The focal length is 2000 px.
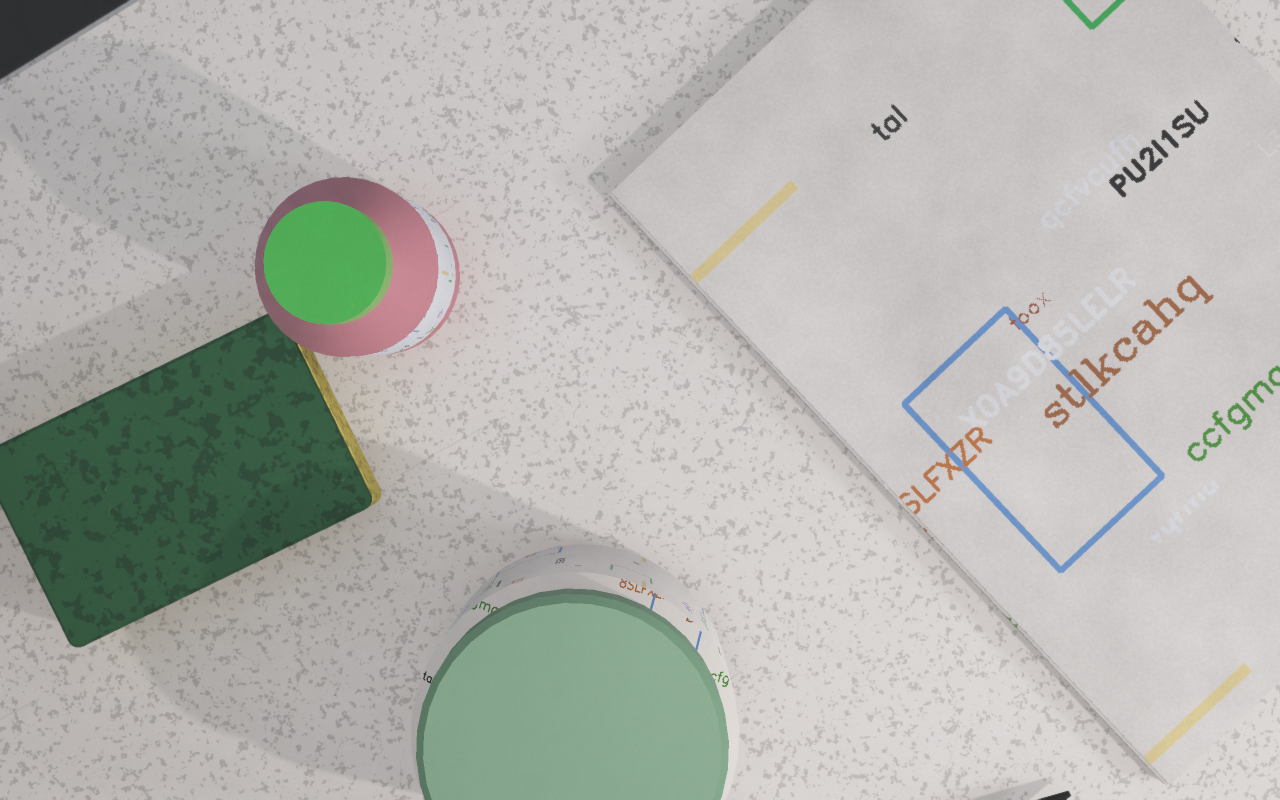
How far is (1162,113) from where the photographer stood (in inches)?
22.90

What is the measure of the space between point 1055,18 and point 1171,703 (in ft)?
0.665

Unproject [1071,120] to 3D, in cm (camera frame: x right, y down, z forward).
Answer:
(12.5, -8.1, 58.2)

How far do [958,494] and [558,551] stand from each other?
0.118 meters

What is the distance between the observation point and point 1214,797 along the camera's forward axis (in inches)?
23.52

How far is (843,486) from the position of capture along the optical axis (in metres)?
0.595

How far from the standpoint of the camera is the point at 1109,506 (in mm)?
585

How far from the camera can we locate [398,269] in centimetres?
50.6

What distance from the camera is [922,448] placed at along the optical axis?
1.919ft

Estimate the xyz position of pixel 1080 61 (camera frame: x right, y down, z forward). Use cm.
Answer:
(12.8, -9.8, 58.1)

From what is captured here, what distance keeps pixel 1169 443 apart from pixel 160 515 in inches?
11.48

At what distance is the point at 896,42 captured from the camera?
22.88 inches

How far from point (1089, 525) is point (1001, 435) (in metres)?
0.037

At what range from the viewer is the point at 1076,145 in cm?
58.2

